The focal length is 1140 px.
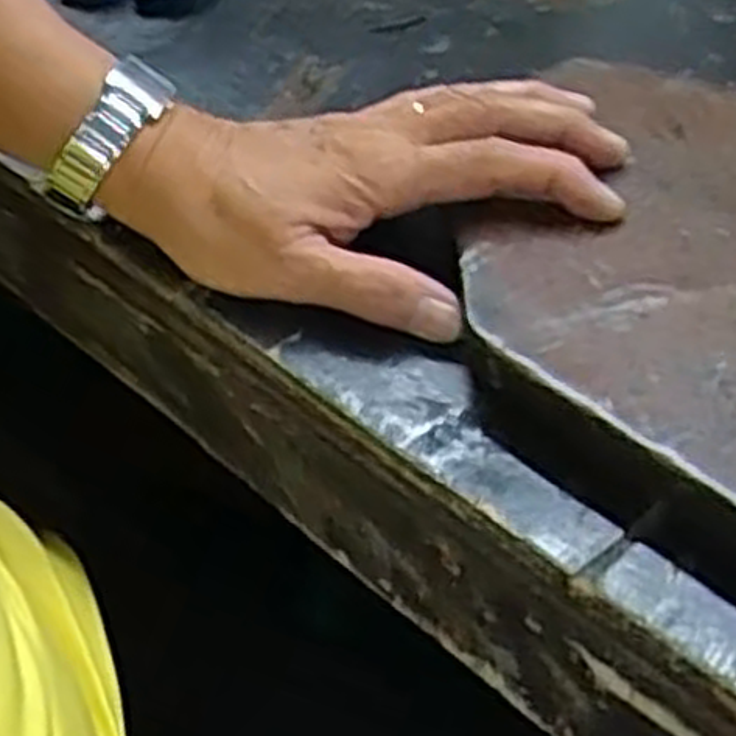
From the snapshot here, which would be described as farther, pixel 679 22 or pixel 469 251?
pixel 679 22

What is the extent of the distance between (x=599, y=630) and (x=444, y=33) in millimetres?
308

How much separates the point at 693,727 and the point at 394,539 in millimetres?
107

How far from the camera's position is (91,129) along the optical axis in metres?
0.382

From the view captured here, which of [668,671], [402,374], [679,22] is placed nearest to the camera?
[668,671]

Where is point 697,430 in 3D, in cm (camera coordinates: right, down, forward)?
(8.7, 1.6, 30.6)

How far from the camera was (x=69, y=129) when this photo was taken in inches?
15.06

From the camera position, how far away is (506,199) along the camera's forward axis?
0.379 m

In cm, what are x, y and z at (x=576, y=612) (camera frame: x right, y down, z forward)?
(5.5, 6.5, 30.9)

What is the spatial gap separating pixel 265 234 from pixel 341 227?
26 mm

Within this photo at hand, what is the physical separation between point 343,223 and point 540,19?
205 millimetres

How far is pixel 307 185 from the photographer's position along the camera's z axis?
0.374 meters

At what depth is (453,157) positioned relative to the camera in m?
0.376

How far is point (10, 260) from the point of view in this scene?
0.518 metres

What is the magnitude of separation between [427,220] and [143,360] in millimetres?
138

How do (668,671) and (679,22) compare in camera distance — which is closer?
(668,671)

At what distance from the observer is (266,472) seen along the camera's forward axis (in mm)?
411

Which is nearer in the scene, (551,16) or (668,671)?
(668,671)

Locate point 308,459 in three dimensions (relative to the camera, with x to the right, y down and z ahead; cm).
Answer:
(-2.0, 3.0, 38.0)

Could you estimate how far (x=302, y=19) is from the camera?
0.553m

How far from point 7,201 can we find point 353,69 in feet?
0.533

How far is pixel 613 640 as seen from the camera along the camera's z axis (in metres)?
0.305

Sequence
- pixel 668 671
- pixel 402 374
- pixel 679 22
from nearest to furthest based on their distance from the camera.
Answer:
pixel 668 671, pixel 402 374, pixel 679 22
